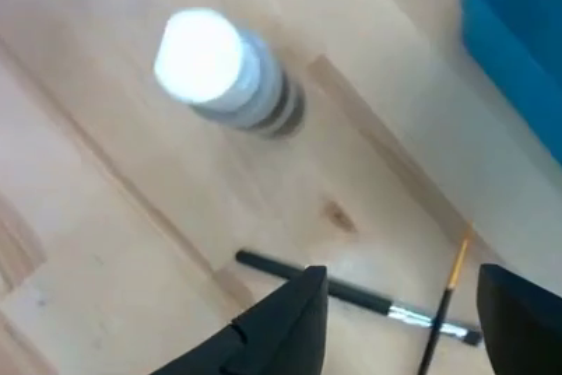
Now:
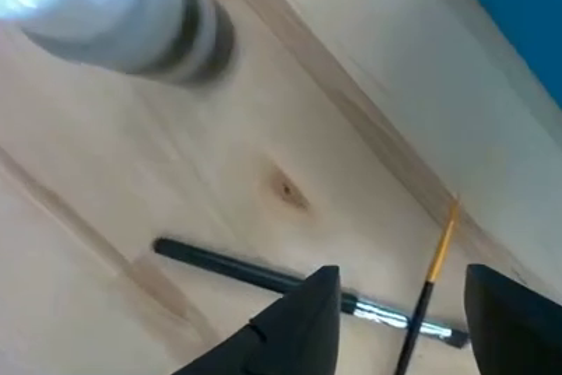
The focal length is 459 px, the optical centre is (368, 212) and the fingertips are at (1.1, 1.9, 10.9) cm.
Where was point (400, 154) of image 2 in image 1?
[425, 188]
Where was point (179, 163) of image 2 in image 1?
[259, 194]
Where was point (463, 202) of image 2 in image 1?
[474, 225]
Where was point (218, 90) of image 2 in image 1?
[290, 139]
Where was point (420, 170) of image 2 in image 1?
[440, 200]
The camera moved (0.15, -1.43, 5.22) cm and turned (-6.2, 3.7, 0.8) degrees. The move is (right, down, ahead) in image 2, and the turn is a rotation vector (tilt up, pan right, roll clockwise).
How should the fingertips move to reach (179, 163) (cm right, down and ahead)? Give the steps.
In image 1: (259, 194)
Lens distortion: small
Without the rotation = (259, 194) rotated by (6.2, -3.7, -0.8) degrees = (225, 145)
Disparity in x = 225 - 179 = 46 px
Pixels from centre = 225 - 368 = -143 px
Depth = (focal length * move right - pixels from centre * move ahead) / disparity = (459 * 0.15 - (-143) * 5.22) / 46 = (68.85 - (-746.46)) / 46 = 815.31 / 46 = 17.7 cm
Right of the camera = (x - centre x) * depth / focal length = (179 - 368) * 17.7 / 459 = -7.3 cm
Down from the camera = (y - centre y) * depth / focal length = (163 - 212) * 17.7 / 459 = -1.9 cm
From the fingertips = (right, down, depth) - fingertips = (-7.3, -1.9, 17.7) - (1.1, 1.9, 10.9) = (-8.4, -3.8, 6.8) cm
Would closing now pinch that exact spot? no
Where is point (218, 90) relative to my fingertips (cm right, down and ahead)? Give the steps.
In image 1: (290, 139)
Lens distortion: small
Without the rotation = (290, 139) rotated by (6.2, -3.7, -0.8) degrees = (255, 87)
Disparity in x = 255 - 218 = 37 px
Pixels from centre = 255 - 368 = -113 px
Depth = (focal length * move right - pixels from centre * move ahead) / disparity = (459 * 0.15 - (-113) * 5.22) / 37 = (68.85 - (-589.86)) / 37 = 658.71 / 37 = 17.8 cm
Right of the camera = (x - centre x) * depth / focal length = (218 - 368) * 17.8 / 459 = -5.8 cm
Down from the camera = (y - centre y) * depth / focal length = (90 - 212) * 17.8 / 459 = -4.7 cm
From the fingertips = (right, down, depth) - fingertips = (-5.8, -4.7, 17.8) - (1.1, 1.9, 10.9) = (-6.9, -6.6, 6.9) cm
Would closing now pinch that exact spot? no
